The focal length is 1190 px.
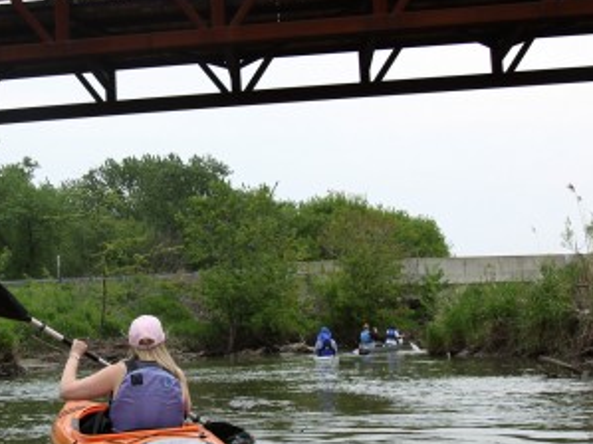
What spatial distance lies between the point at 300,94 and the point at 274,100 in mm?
310

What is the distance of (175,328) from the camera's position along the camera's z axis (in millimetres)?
36109

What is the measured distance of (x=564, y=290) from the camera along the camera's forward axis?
60.5 ft

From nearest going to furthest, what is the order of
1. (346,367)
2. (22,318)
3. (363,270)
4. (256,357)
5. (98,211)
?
(22,318) < (346,367) < (256,357) < (363,270) < (98,211)

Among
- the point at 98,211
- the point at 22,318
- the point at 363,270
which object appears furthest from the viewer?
the point at 98,211

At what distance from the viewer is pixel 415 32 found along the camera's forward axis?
1187cm

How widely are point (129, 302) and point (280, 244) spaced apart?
5066 millimetres

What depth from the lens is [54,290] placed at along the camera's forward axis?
118 feet

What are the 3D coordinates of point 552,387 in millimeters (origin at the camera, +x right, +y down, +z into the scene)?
(2947, 1907, 13943)

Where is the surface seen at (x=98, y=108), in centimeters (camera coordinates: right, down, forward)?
(-218, -125, 1292)

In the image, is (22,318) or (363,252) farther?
(363,252)

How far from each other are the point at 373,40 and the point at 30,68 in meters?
3.60

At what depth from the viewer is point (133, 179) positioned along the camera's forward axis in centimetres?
7692

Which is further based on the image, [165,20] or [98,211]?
[98,211]

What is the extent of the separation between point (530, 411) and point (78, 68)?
575 centimetres

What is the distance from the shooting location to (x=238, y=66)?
12.8 m

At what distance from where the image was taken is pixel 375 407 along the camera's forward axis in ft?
42.0

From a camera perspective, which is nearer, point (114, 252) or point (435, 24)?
point (435, 24)

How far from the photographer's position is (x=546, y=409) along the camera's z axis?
11390mm

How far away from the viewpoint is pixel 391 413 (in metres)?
12.0

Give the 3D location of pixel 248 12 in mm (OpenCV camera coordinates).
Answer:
(-493, -2169, 12230)

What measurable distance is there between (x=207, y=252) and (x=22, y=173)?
3034 centimetres

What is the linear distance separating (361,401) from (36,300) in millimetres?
21757
